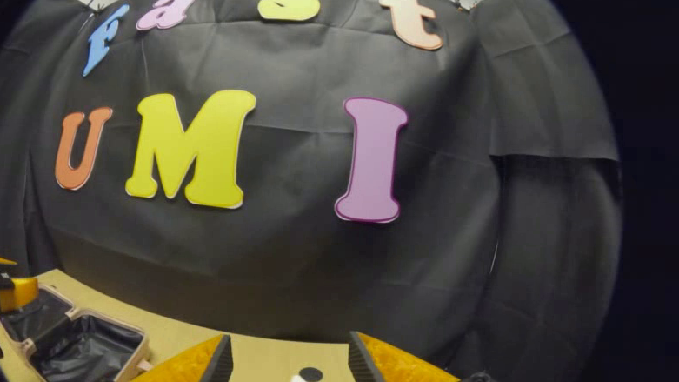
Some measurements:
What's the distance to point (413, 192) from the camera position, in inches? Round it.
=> 27 inches
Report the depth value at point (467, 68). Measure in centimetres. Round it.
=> 74 centimetres
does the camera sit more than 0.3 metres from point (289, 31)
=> Yes
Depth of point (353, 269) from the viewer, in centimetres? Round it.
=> 67 centimetres
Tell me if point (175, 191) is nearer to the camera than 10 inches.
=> No
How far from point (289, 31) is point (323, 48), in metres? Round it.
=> 0.11 metres
